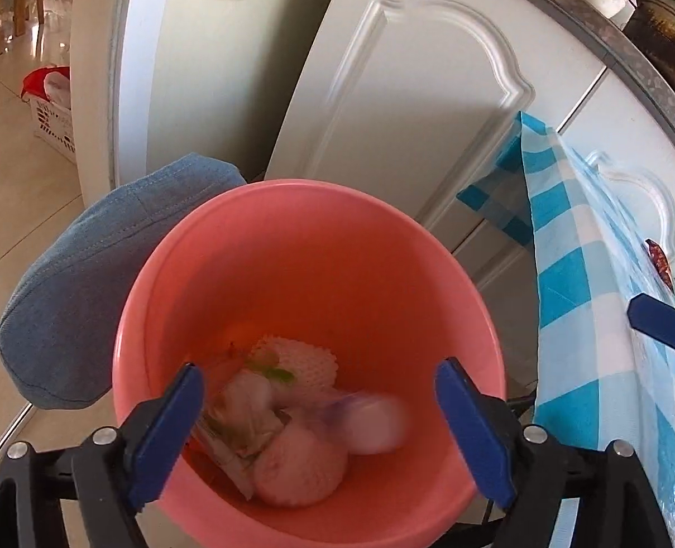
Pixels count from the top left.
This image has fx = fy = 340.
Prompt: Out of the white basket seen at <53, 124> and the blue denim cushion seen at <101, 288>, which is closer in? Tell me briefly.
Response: The closer one is the blue denim cushion.

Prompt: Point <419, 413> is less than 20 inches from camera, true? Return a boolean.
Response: True

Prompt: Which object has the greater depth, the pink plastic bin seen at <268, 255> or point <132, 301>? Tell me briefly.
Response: The pink plastic bin seen at <268, 255> lies farther out.

